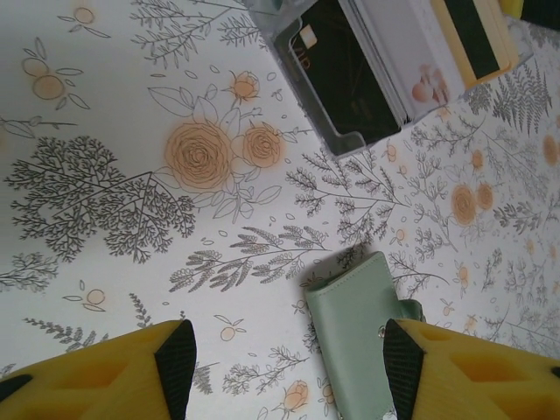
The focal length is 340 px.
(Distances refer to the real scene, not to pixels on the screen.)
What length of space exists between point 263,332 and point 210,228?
0.236 ft

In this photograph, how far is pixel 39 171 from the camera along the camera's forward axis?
156mm

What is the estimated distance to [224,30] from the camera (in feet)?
0.689

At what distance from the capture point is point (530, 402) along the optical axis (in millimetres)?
57

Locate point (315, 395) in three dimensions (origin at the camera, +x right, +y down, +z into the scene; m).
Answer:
(0.022, 0.122, 0.225)

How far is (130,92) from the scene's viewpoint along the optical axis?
0.587 feet

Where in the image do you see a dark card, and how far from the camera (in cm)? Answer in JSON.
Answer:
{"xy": [341, 74], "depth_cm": 21.0}

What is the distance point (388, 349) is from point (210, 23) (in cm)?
20.3

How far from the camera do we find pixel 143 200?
0.585ft

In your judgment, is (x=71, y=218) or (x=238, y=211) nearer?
(x=71, y=218)

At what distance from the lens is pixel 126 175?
175 millimetres

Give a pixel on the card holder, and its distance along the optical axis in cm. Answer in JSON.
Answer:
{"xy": [363, 332], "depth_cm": 23.1}

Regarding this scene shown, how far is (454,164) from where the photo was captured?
32.6 cm

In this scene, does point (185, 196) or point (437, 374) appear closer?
point (437, 374)

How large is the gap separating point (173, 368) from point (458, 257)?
0.307 metres

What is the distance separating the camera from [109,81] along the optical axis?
0.174m

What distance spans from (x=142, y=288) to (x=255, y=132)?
4.45 inches

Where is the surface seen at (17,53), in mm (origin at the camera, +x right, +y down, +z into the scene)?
(-122, -72, 155)

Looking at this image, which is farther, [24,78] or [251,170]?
[251,170]
